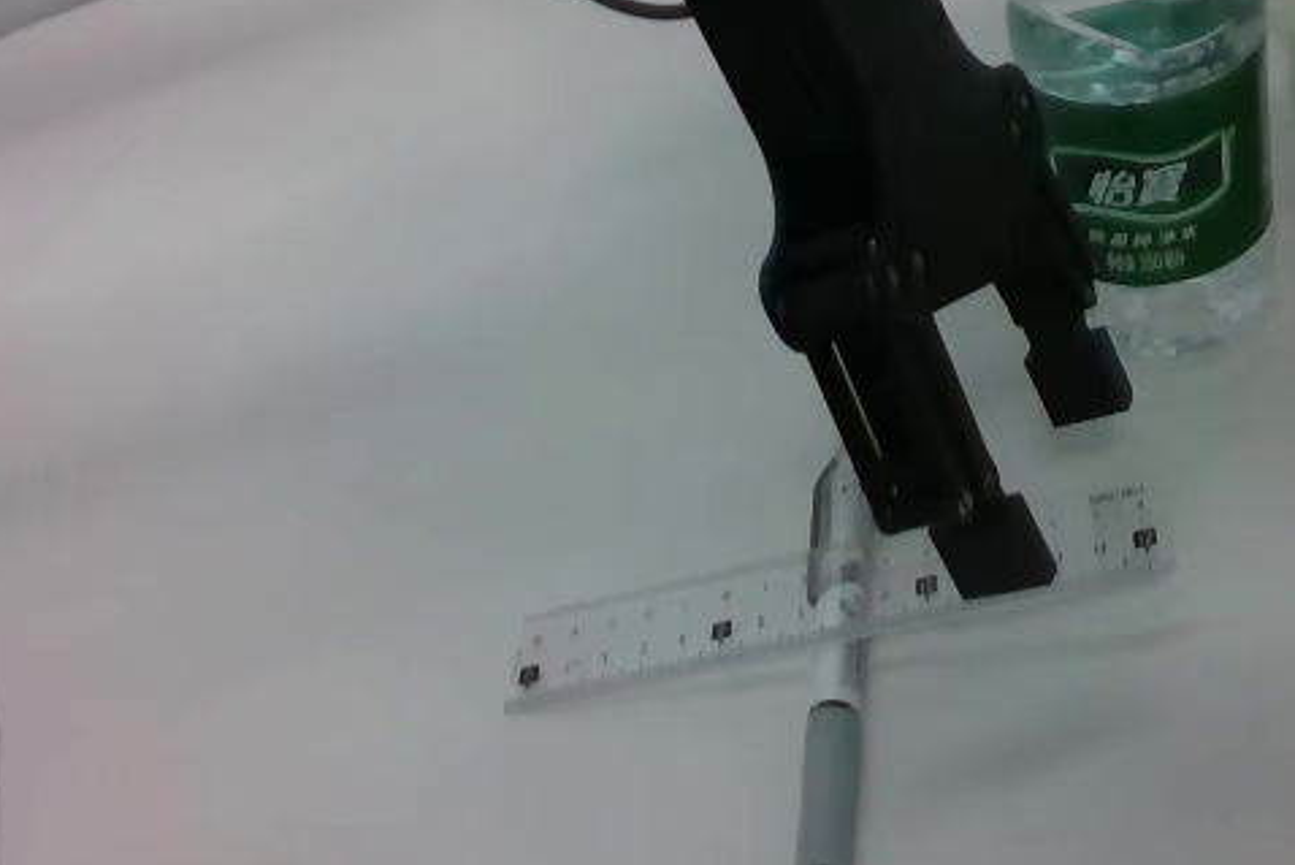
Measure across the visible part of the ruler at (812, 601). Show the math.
True span ≈ 15.7 cm
Edge pixels: (515, 665), (1159, 528)
Span in the image = √((1159 - 515)² + (665 - 528)²) = 658 px
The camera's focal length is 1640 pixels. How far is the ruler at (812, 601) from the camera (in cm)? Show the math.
Depth = focal length × true span / span in the image = 1640 × 15.7 / 658 = 39.1 cm
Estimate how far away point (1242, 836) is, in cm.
32.2
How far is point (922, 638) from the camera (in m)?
0.376
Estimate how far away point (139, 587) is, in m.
0.445
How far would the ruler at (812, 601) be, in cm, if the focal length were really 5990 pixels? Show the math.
Depth = focal length × true span / span in the image = 5990 × 15.7 / 658 = 142.9 cm
